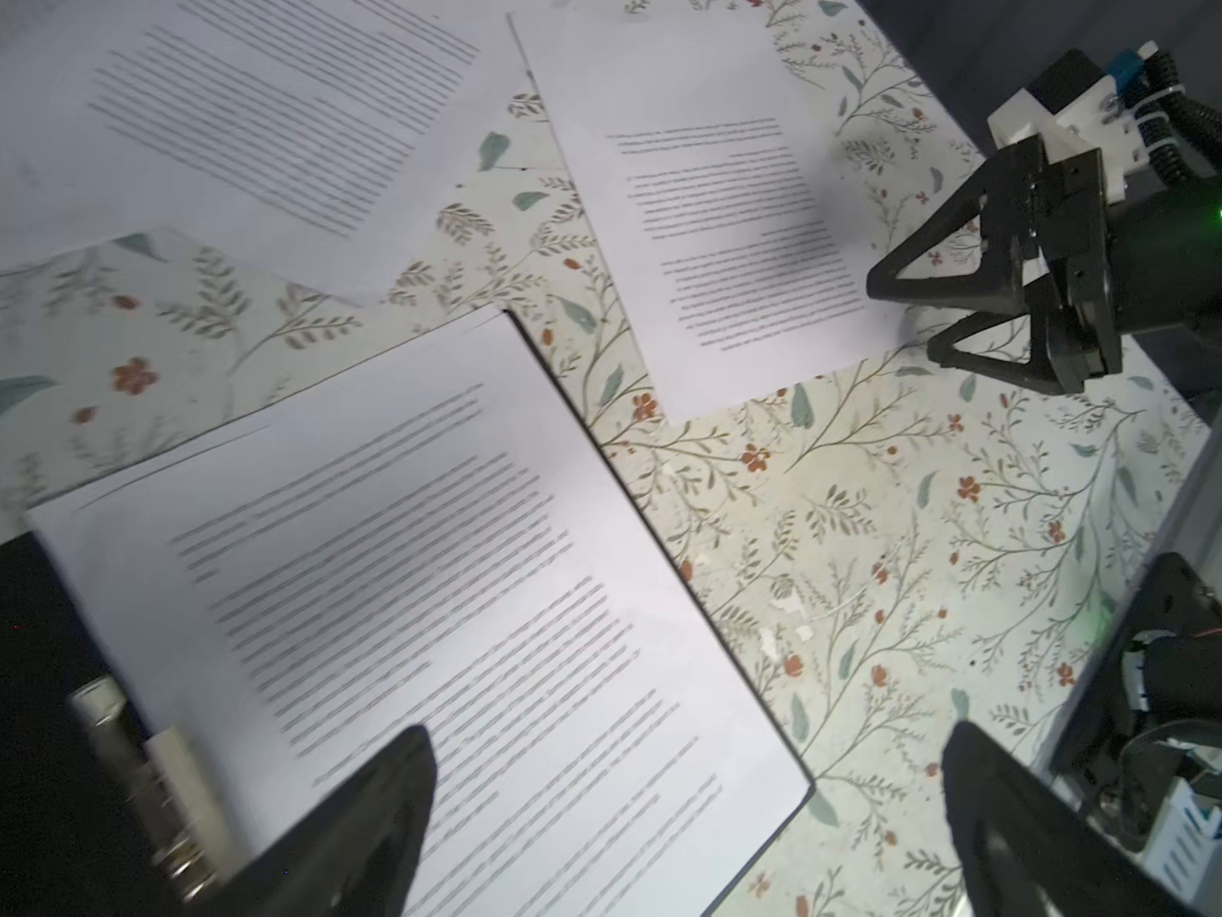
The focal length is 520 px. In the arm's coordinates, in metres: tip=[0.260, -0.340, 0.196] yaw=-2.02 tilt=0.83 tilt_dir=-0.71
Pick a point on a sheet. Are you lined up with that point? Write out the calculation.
Sheet: pixel (292, 122)
Going straight down, the gripper lands at: (584, 688)
Error right in the picture ~ -0.182 m
Error up in the picture ~ 0.284 m
Picture right, in the arm's axes = (cos(yaw), sin(yaw)) = (cos(-2.02), sin(-2.02)) = (-0.434, -0.901)
Picture up, in the arm's axes = (-sin(yaw), cos(yaw)) = (0.901, -0.434)
Move = error right * picture right + error up * picture up = -0.182 * (-0.434, -0.901) + 0.284 * (0.901, -0.434) = (0.335, 0.041) m
New position = tip + move = (0.260, -0.340) + (0.335, 0.041) = (0.595, -0.299) m
Length of the move = sqrt(0.335**2 + 0.041**2) = 0.337 m
Lined up (within 0.02 m)? 0.337 >= 0.02, so no
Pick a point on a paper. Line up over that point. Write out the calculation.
Paper: pixel (724, 215)
Going straight down, the gripper lands at: (584, 688)
Error right in the picture ~ 0.082 m
Error up in the picture ~ 0.289 m
Picture right, in the arm's axes = (cos(yaw), sin(yaw)) = (cos(-2.02), sin(-2.02)) = (-0.434, -0.901)
Picture up, in the arm's axes = (-sin(yaw), cos(yaw)) = (0.901, -0.434)
Move = error right * picture right + error up * picture up = 0.082 * (-0.434, -0.901) + 0.289 * (0.901, -0.434) = (0.225, -0.199) m
New position = tip + move = (0.260, -0.340) + (0.225, -0.199) = (0.485, -0.539) m
Length of the move = sqrt(0.225**2 + (-0.199)**2) = 0.300 m
Already lined up (within 0.02 m)? 0.300 >= 0.02, so no
